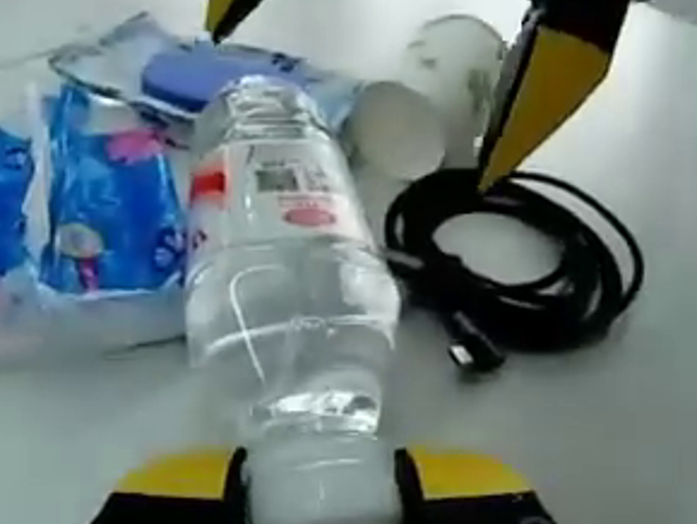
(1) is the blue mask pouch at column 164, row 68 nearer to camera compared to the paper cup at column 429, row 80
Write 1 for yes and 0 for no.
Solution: 0
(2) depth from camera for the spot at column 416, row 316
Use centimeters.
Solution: It's about 18.4 centimeters away.
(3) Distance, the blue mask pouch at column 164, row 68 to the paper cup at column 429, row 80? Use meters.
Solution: I get 0.172 meters.
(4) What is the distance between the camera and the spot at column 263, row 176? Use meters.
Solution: Roughly 0.143 meters.
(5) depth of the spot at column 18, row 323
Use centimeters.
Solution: 14.2 centimeters, roughly.
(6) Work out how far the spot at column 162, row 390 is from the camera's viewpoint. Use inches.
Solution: 5.9 inches.
